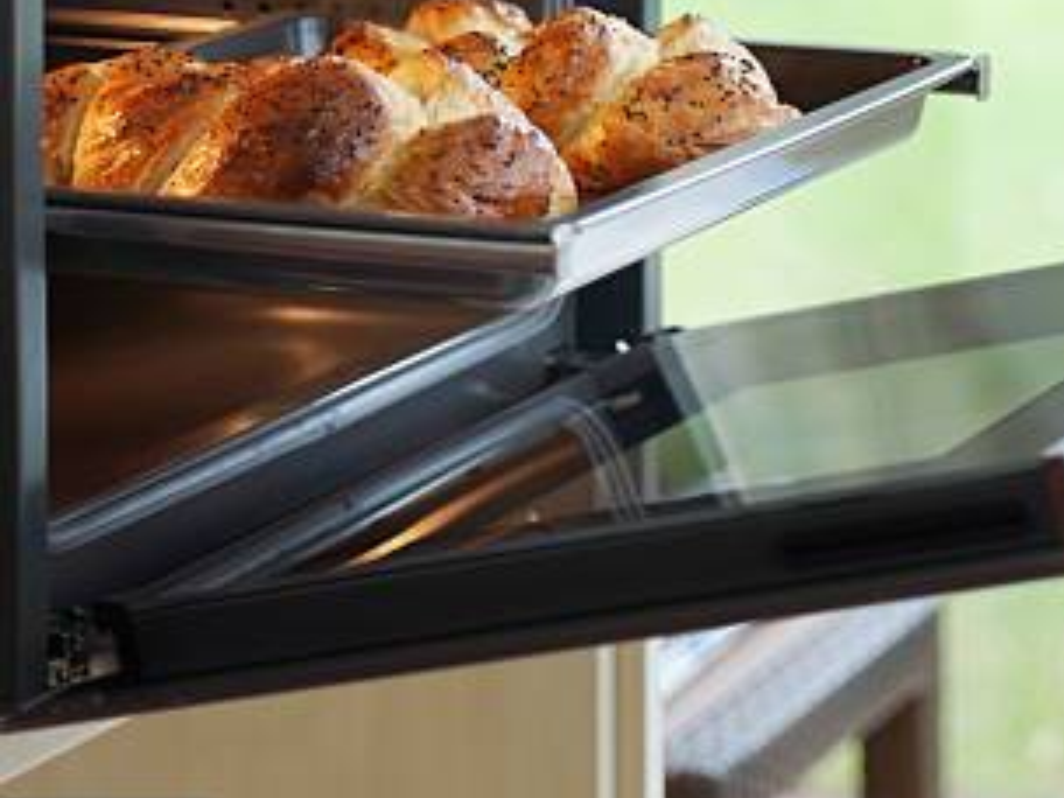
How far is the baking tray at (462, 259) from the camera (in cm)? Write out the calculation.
Opposite edges: (52, 266), (988, 82)
True size ≈ 37.5 cm
Apparent size = √((988 − 52)² + (266 − 82)²) = 954 px
Focal length ≈ 8180 px
Depth = focal length × true size ÷ apparent size = 8180 × 37.5 ÷ 954 = 321.5 cm
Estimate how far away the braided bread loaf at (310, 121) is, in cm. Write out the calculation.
Opposite edges: (43, 105), (551, 142)
True size ≈ 20.9 cm
Apparent size = √((551 − 43)² + (142 − 105)²) = 509 px
Depth = focal length × true size ÷ apparent size = 8180 × 20.9 ÷ 509 = 335.9 cm
